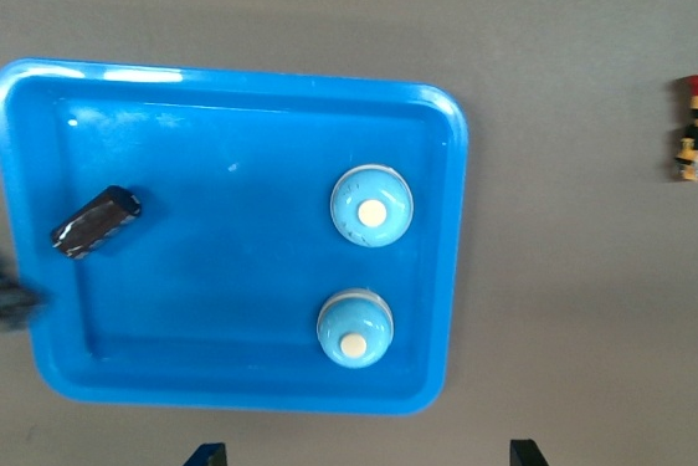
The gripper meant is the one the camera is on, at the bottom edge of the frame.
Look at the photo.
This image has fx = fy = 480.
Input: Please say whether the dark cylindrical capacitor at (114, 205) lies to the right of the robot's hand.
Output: Nope
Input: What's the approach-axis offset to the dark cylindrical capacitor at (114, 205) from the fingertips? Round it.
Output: I'd say 0.20 meters.
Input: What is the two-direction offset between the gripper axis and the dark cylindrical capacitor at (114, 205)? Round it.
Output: Move 0.19 meters to the left and 0.09 meters up.
